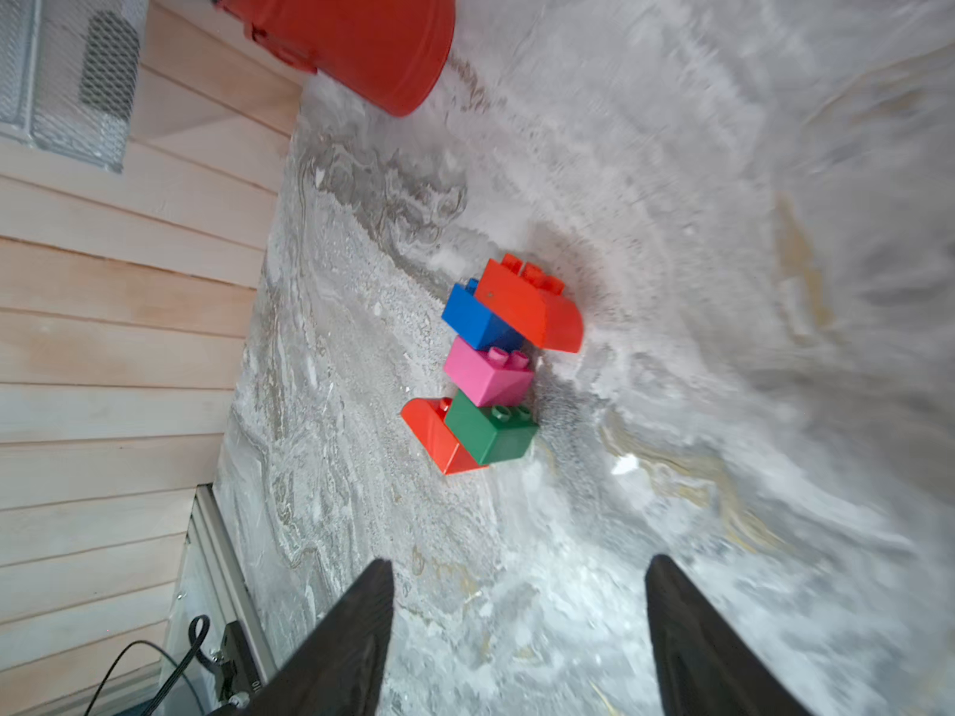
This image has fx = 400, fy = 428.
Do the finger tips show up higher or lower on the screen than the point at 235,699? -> In the photo, the finger tips appear higher than the point at 235,699.
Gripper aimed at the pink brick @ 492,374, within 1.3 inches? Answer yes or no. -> yes
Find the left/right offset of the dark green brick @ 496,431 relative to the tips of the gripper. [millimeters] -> Roughly 14 millimeters left for the dark green brick @ 496,431.
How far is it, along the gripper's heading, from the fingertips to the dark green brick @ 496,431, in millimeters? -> Close to 81 millimeters.
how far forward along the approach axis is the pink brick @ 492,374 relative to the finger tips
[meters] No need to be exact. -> About 0.09 meters along the axis.
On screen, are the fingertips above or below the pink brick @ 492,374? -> In the photo, the fingertips are below the pink brick @ 492,374.
